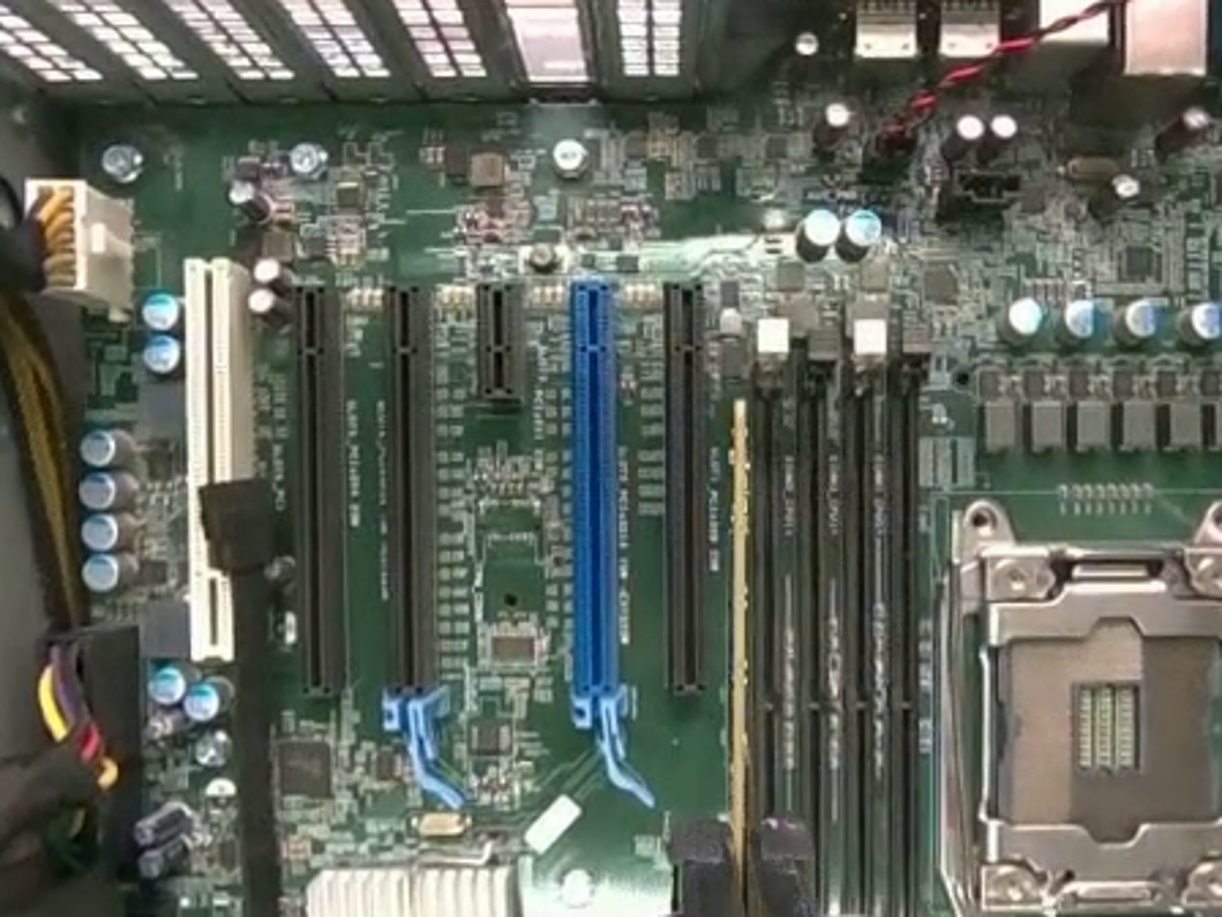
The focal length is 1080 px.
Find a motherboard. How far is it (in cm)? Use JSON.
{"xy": [495, 588], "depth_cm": 24.5}
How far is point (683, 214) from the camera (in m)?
0.24
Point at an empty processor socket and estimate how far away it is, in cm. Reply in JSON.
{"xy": [1100, 713], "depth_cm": 24.5}
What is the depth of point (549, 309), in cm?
24.3
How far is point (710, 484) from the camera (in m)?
0.24
